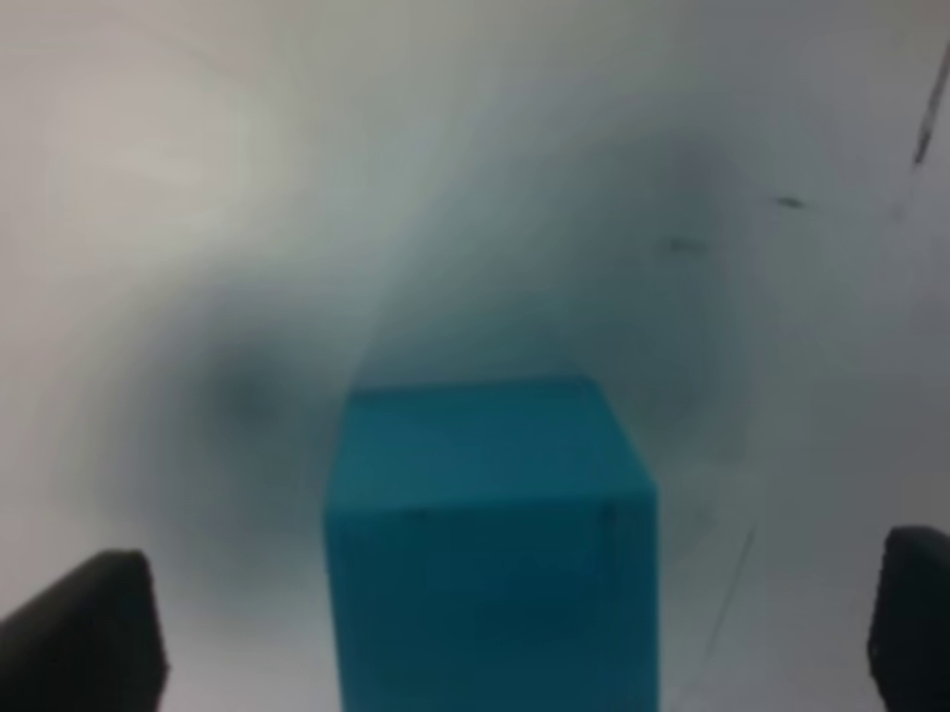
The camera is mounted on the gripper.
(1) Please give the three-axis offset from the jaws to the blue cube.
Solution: left 0.001 metres, up 0.015 metres and back 0.009 metres
